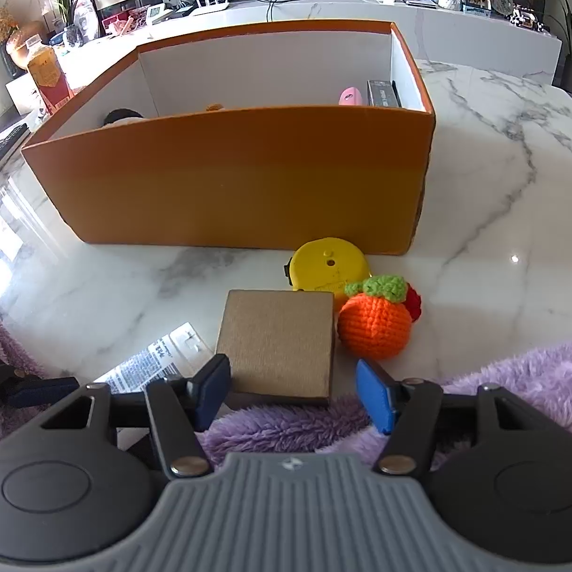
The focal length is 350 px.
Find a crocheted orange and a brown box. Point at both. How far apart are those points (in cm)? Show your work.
Crocheted orange: pixel (375, 322), depth ~ 18.1 cm
Brown box: pixel (275, 337), depth ~ 17.5 cm
Gap in the image plane ~ 5.2 cm
Depth gap = 18.1 - 17.5 = 0.6 cm
Straight-line distance = sqrt(gap in the image plane**2 + depth gap**2) = sqrt(5.2**2 + 0.6**2) = 5.2 cm
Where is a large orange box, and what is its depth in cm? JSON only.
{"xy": [286, 167], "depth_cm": 20.2}
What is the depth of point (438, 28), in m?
1.253
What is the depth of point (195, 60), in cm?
33.6
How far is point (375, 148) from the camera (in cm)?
18.1
